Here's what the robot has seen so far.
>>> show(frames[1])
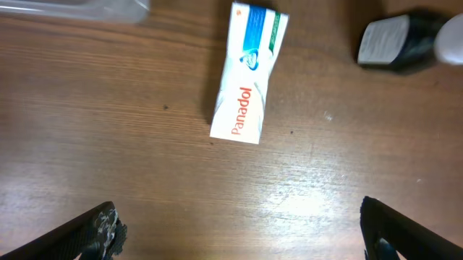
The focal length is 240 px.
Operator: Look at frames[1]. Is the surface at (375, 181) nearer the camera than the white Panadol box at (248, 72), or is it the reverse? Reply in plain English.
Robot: Should be the white Panadol box at (248, 72).
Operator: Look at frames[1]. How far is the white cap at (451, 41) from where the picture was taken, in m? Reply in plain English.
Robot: About 0.142 m.
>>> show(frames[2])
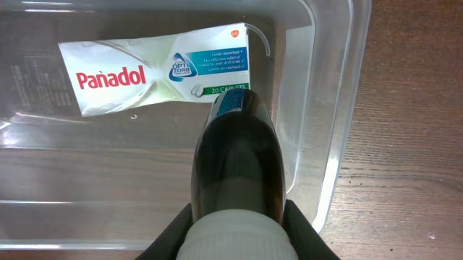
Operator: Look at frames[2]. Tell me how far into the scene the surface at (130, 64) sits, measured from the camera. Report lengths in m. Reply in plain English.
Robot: The surface at (130, 64) sits about 0.150 m away.
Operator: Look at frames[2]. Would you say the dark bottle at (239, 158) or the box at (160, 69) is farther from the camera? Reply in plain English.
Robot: The box is further.
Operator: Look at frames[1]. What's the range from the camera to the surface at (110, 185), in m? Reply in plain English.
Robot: Maybe 0.268 m.
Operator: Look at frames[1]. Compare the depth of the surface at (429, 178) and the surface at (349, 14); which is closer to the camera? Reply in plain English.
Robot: The closer one is the surface at (349, 14).
